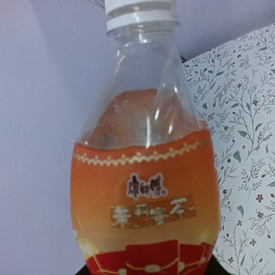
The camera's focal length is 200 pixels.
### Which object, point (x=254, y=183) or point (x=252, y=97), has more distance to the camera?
point (x=252, y=97)

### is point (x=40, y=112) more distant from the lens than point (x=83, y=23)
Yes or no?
no

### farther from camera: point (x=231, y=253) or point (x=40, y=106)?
point (x=40, y=106)

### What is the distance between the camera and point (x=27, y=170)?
approximately 524 mm

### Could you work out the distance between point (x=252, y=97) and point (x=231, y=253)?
approximately 387 mm

